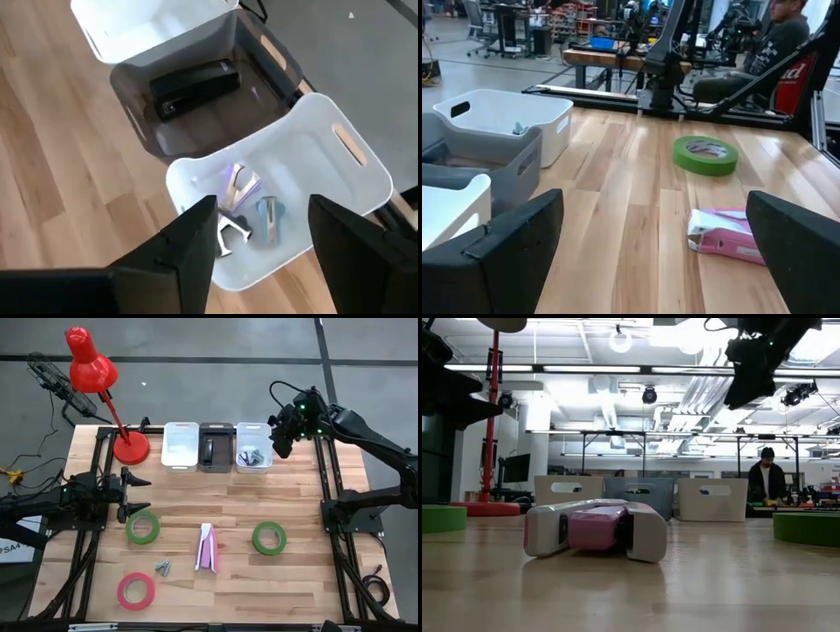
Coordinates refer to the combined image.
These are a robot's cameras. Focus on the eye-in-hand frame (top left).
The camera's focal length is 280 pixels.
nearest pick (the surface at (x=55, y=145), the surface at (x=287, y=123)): the surface at (x=287, y=123)
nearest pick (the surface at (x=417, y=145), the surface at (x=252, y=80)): the surface at (x=252, y=80)
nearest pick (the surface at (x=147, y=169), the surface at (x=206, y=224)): the surface at (x=206, y=224)
